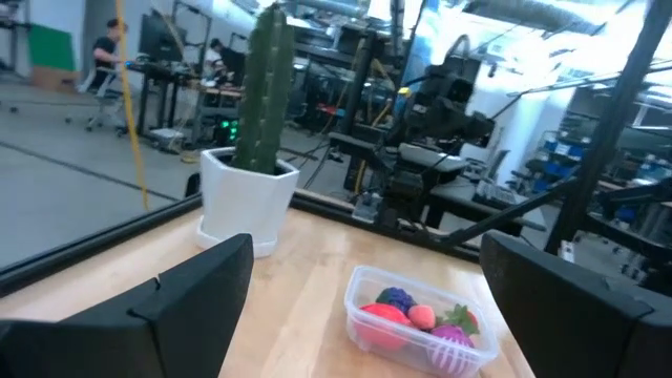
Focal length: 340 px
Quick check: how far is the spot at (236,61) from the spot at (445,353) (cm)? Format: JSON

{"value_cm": 463.8}

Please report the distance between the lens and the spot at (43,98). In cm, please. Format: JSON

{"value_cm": 445.5}

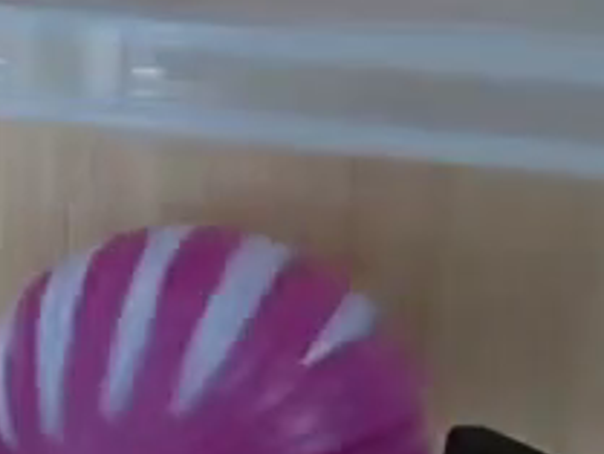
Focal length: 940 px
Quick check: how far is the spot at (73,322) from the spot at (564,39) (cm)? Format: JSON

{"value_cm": 6.7}

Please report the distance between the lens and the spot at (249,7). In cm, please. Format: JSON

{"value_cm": 11.9}

